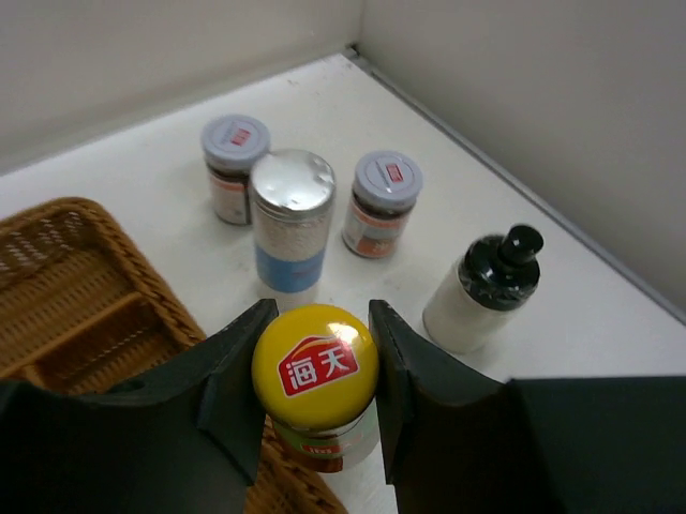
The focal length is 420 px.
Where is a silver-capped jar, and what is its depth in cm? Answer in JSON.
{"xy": [234, 139], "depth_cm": 37.4}
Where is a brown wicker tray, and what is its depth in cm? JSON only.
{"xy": [79, 286], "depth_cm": 37.0}
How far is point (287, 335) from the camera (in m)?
0.108
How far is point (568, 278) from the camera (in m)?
0.456
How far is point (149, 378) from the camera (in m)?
0.079
